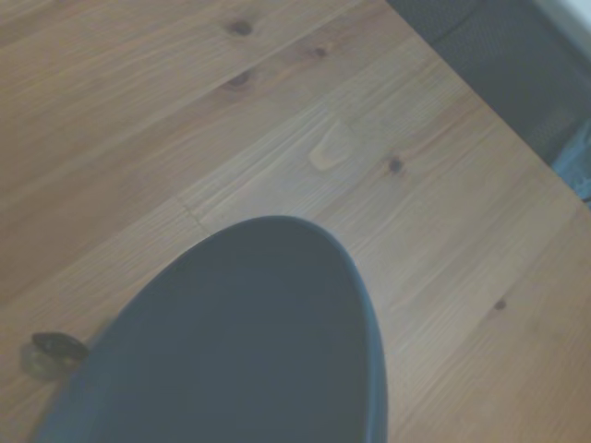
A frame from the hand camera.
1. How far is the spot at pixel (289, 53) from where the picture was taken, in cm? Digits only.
41.5
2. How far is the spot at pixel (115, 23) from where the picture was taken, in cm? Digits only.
38.2
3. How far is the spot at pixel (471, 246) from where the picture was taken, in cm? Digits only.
39.4
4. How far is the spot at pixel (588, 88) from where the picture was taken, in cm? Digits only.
48.7
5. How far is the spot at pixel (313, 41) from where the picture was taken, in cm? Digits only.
42.6
